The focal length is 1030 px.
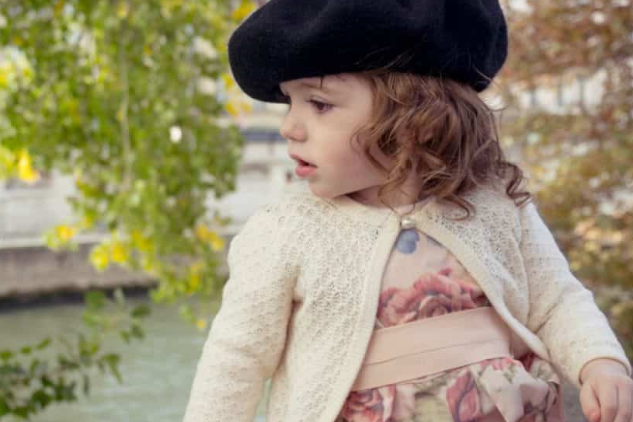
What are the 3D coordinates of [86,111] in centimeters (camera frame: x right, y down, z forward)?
(-98, -42, 437)

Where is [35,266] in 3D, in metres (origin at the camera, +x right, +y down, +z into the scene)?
(-4.14, 0.81, 15.01)

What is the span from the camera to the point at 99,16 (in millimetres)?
4203

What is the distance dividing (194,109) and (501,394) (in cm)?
326

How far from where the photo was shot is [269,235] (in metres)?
1.43

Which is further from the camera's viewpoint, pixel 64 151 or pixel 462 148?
pixel 64 151

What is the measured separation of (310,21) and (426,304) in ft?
1.33

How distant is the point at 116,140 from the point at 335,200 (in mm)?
3103

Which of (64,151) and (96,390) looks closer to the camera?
(64,151)

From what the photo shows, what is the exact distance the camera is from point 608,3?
5.05 metres

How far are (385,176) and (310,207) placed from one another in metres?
0.11

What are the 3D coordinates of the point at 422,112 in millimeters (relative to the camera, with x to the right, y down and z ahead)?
(143, -133, 1393)

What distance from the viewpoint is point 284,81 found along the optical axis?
142 centimetres

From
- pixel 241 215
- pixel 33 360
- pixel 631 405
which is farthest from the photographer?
pixel 241 215

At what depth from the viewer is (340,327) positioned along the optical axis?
138cm

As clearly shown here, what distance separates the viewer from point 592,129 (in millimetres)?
5147

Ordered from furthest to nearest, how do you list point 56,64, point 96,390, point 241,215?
point 241,215 > point 96,390 > point 56,64

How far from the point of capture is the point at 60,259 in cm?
1520

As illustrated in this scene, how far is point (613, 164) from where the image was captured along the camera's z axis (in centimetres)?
481

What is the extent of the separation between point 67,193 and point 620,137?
1282 centimetres

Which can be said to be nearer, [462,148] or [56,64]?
[462,148]

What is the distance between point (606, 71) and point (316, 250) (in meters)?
4.19

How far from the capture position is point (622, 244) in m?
5.06
